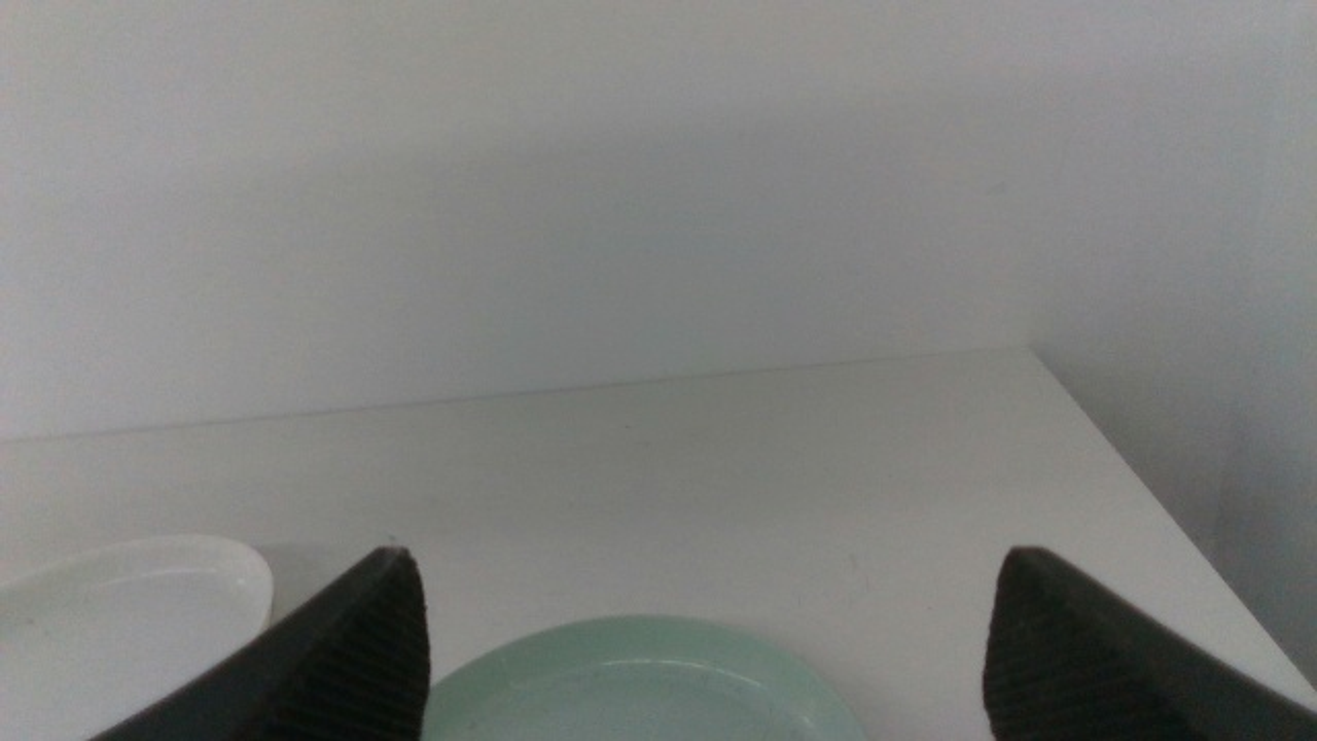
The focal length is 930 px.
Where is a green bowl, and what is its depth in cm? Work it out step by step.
Position in the image: (647, 678)
Endpoints: (445, 678), (817, 678)
Span in the image = 817 - 445 = 372 px
Physical span ≈ 14.8 cm
Depth = focal length × physical span / span in the image = 930 × 14.8 / 372 = 37.0 cm
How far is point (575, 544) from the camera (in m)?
0.49
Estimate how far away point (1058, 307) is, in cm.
63.7
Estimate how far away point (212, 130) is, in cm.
60.1
